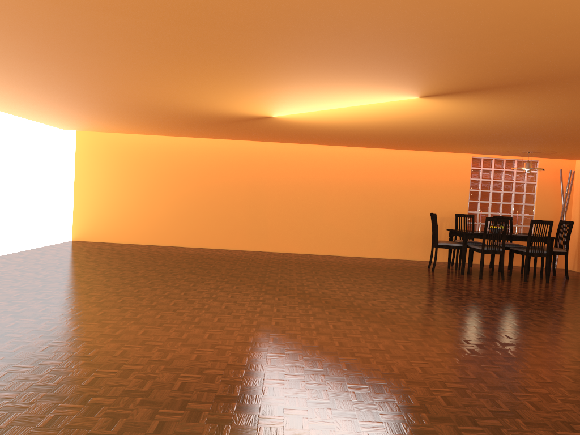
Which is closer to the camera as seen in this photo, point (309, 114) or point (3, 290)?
point (3, 290)

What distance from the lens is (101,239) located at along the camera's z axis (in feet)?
26.5

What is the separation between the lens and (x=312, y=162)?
316 inches

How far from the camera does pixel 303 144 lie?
8008mm

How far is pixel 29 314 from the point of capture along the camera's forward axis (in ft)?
11.5

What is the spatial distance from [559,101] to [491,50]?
143 cm

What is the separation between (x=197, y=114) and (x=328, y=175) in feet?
10.6

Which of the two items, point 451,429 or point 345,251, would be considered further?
point 345,251

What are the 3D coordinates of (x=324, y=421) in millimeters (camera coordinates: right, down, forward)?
(146, 854, 2106)

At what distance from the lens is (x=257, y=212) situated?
805 centimetres

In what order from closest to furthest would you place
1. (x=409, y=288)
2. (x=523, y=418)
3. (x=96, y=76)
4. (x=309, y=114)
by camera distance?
(x=523, y=418)
(x=96, y=76)
(x=309, y=114)
(x=409, y=288)

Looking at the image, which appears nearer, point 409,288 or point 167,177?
point 409,288

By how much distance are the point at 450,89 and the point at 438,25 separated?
128 cm

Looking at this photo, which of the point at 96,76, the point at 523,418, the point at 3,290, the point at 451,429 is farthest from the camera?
the point at 3,290

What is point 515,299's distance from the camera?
16.9 ft

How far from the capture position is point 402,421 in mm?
2150

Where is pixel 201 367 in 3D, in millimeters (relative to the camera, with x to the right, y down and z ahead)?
(-466, 793, 2657)

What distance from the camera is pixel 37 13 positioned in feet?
7.69

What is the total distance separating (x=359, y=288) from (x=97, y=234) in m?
4.77

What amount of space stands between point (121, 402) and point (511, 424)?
5.54 feet

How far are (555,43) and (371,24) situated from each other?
89cm

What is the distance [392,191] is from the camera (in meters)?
8.04

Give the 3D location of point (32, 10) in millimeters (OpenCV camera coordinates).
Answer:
(-1187, -952, 2310)
